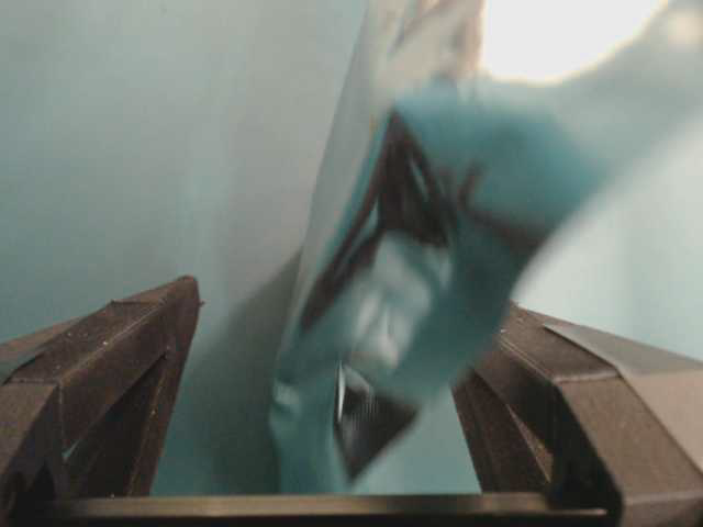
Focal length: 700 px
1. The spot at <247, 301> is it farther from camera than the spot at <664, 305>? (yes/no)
no
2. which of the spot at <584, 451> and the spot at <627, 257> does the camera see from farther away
the spot at <627, 257>
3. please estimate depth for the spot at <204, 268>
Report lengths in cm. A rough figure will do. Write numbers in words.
eighteen centimetres
